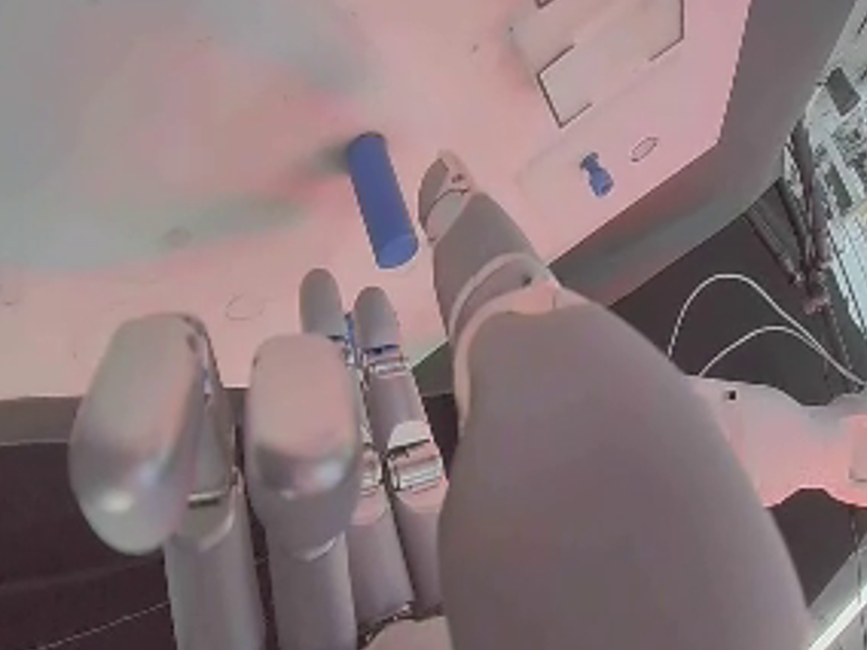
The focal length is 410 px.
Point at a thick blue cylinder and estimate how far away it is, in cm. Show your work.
Position in the image: (377, 187)
Endpoints: (361, 135), (401, 264)
Apparent size = sqrt((401 - 361)**2 + (264 - 135)**2) = 135 px
Real size ~ 4.4 cm
Depth = focal length * real size / apparent size = 410 * 4.4 / 135 = 13.4 cm
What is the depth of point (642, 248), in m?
0.52
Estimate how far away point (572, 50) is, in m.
0.14
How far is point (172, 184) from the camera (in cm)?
11.3
